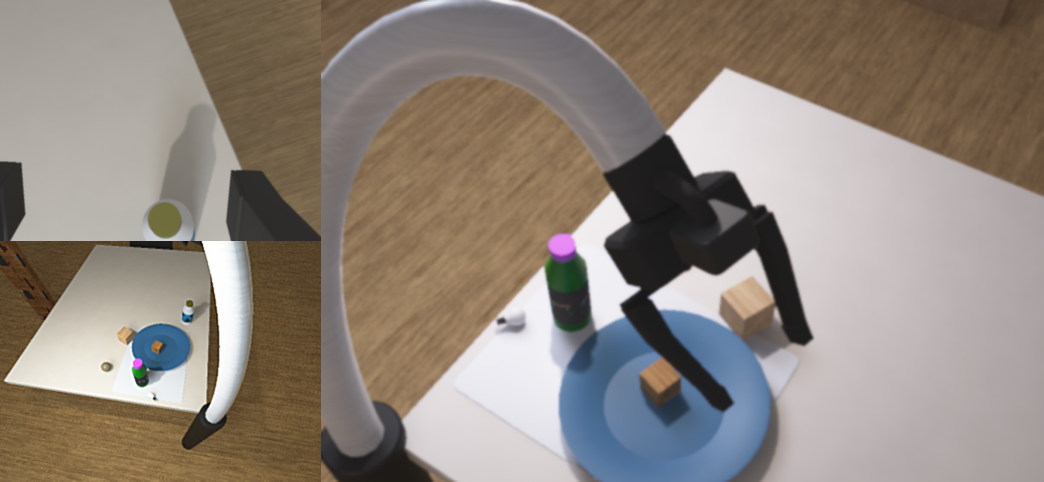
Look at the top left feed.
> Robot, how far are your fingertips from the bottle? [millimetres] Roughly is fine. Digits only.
235
